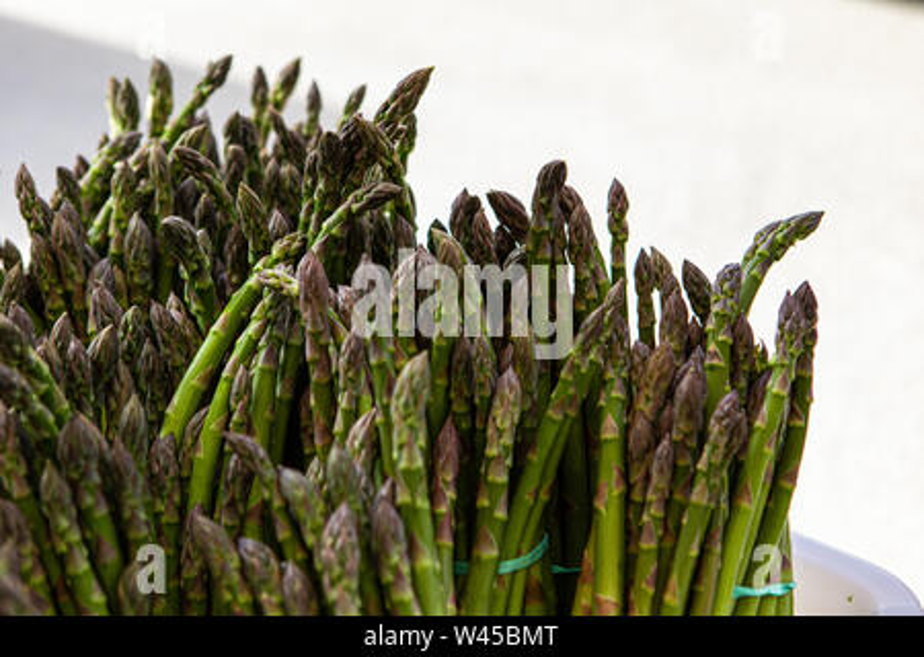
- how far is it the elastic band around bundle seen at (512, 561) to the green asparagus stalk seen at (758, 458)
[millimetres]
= 117
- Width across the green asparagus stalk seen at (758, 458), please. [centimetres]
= 1.1
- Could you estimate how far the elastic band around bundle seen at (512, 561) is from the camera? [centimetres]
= 70.8
